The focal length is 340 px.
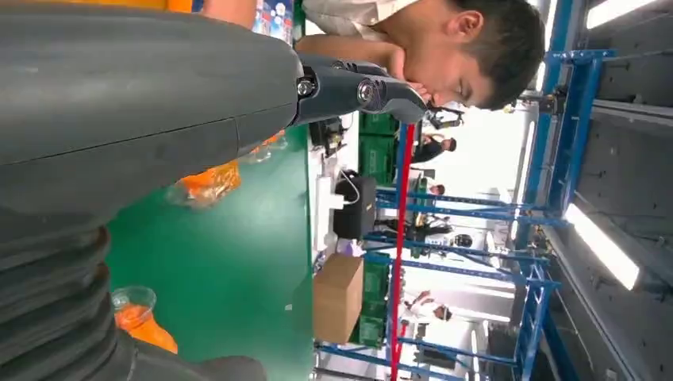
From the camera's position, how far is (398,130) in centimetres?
252.5

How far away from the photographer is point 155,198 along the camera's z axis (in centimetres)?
43.8
